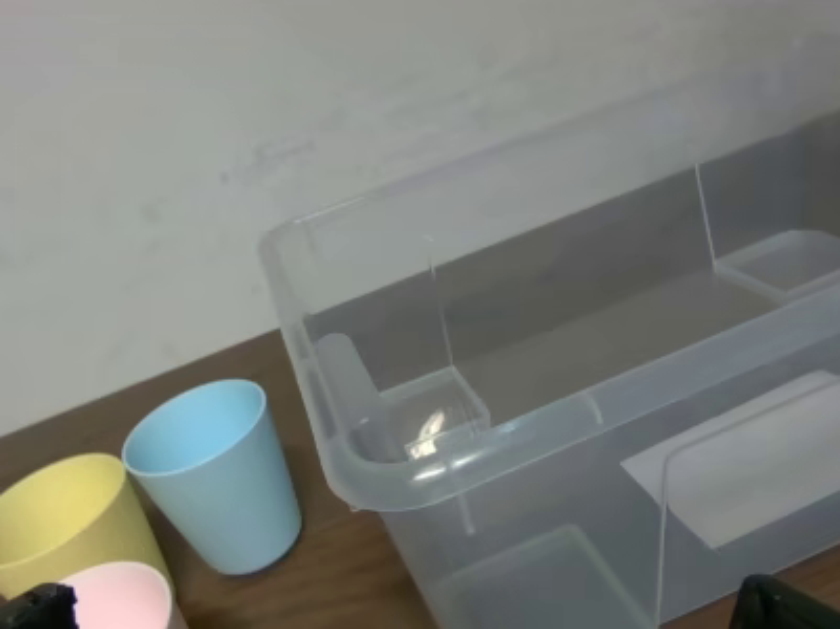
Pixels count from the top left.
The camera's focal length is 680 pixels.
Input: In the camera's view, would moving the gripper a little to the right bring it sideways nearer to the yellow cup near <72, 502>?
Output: no
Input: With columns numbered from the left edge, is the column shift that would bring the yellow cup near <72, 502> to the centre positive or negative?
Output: positive
